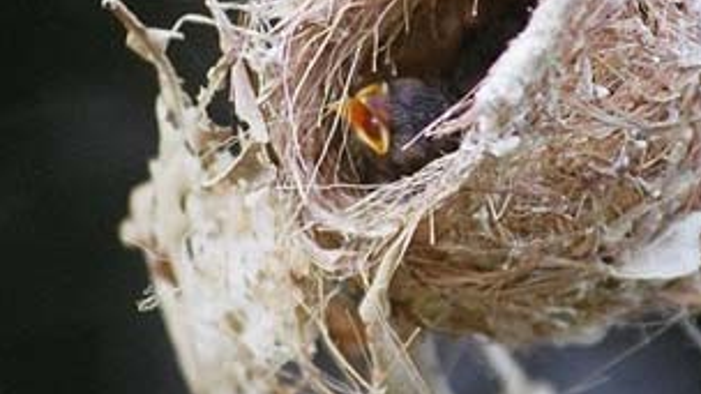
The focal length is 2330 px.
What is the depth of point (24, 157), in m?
0.45
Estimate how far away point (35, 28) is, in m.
0.44
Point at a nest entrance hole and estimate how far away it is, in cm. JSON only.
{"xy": [455, 10], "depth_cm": 41.7}
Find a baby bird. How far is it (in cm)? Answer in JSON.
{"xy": [395, 127], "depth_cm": 40.2}
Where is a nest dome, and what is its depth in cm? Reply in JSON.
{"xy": [568, 141], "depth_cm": 36.2}
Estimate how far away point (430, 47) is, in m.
0.42
